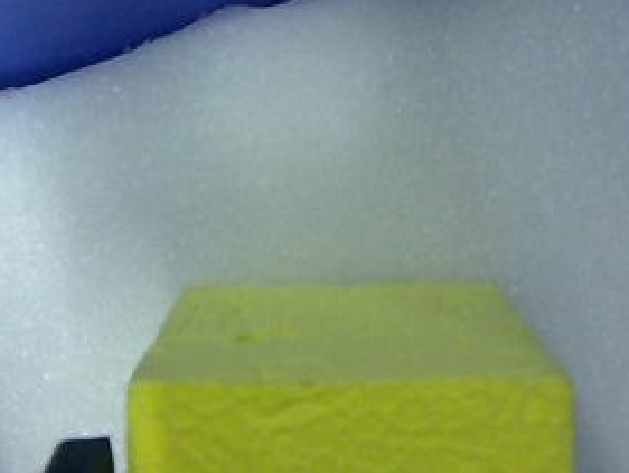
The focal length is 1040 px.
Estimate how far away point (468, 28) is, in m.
0.196
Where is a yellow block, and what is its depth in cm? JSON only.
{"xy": [348, 444], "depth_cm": 13.4}
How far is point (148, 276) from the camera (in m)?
0.196
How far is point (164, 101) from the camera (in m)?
0.196
